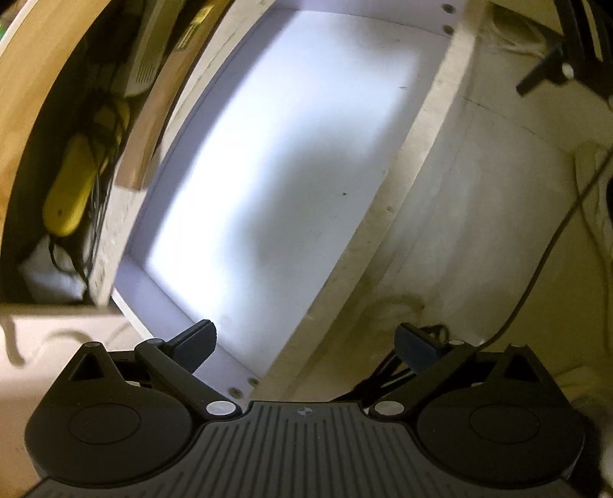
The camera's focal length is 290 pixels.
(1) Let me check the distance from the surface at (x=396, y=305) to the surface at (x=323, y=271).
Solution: 2.5 inches.
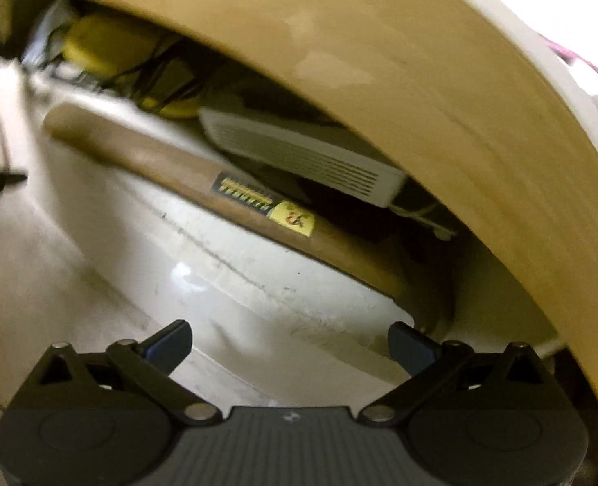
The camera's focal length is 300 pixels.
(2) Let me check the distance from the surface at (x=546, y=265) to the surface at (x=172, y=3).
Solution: 5.6 inches.
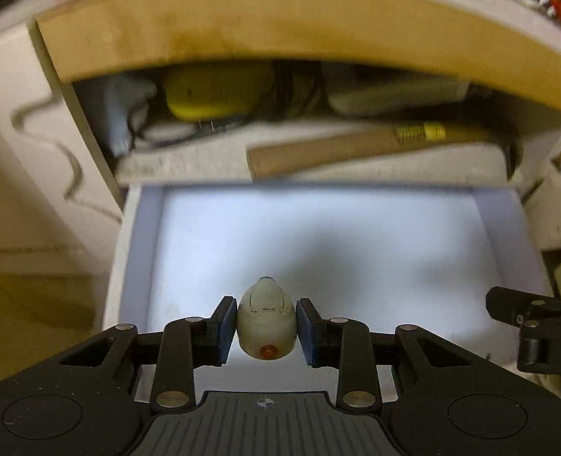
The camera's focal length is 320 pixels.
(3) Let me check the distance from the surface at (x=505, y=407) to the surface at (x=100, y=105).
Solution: 11.9 inches.
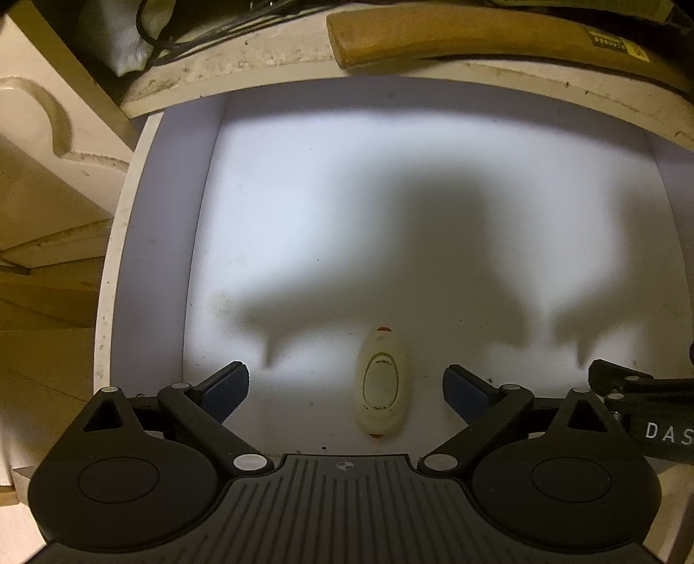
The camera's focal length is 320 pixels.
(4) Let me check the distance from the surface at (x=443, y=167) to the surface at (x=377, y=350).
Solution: 4.8 inches.
